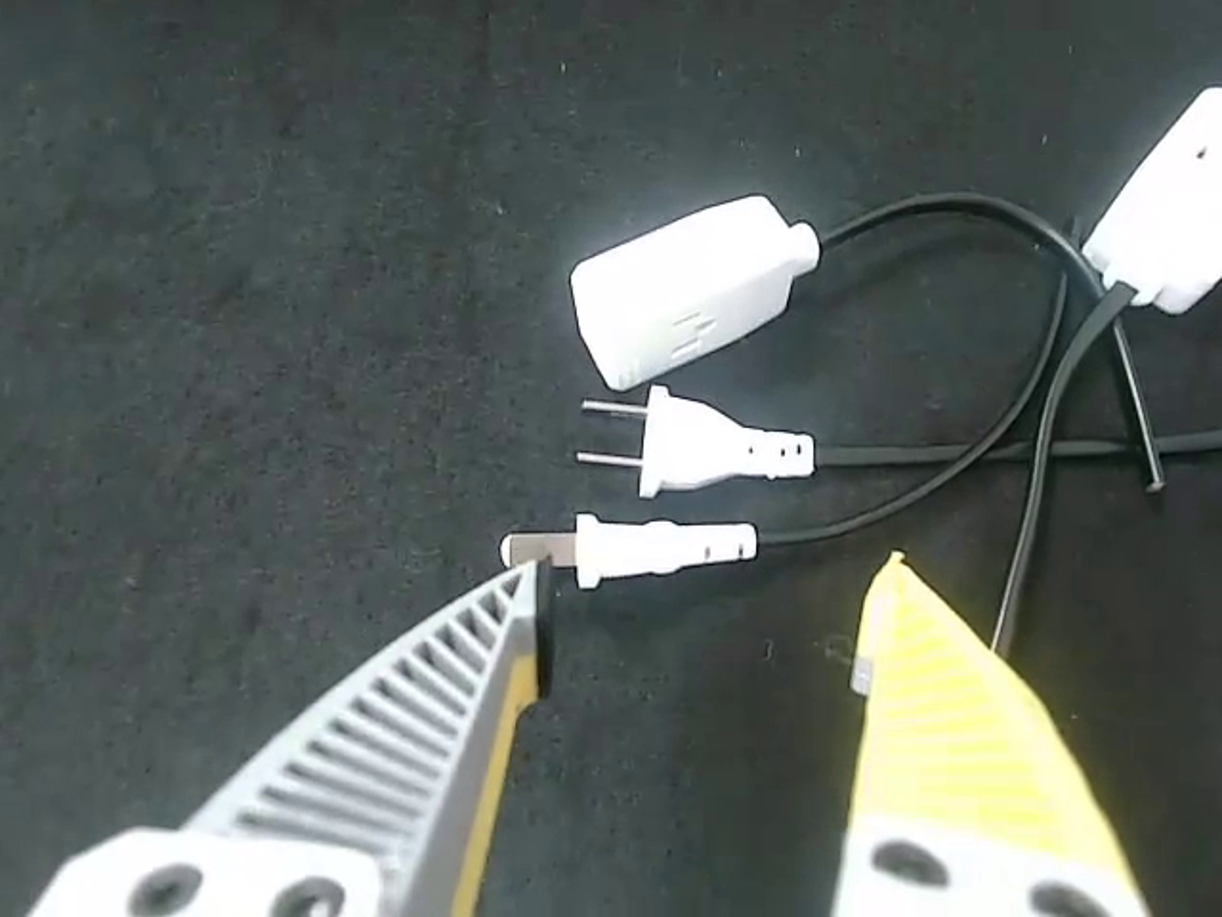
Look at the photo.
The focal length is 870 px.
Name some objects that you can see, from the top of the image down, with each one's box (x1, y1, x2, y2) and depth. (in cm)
1. white power plug: [1085, 88, 1222, 313], 19.5 cm
2. white power plug: [571, 197, 821, 392], 18.8 cm
3. white power plug: [577, 386, 815, 499], 19.1 cm
4. black electrical cable: [815, 430, 1222, 470], 19.7 cm
5. white power plug: [500, 514, 758, 588], 17.7 cm

